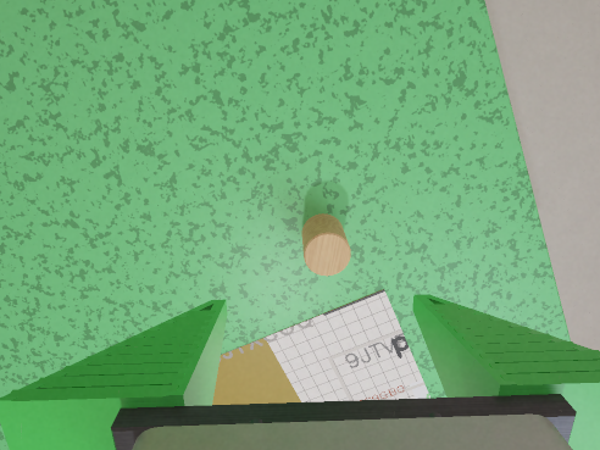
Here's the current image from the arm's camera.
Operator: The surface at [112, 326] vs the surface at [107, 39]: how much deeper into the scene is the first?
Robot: 82 mm
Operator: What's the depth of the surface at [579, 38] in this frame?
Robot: 1141 mm
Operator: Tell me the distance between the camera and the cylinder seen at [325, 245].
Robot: 332 mm
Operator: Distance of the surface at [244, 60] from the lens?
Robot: 333 mm
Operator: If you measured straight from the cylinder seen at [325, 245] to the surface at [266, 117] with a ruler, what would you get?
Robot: 115 mm
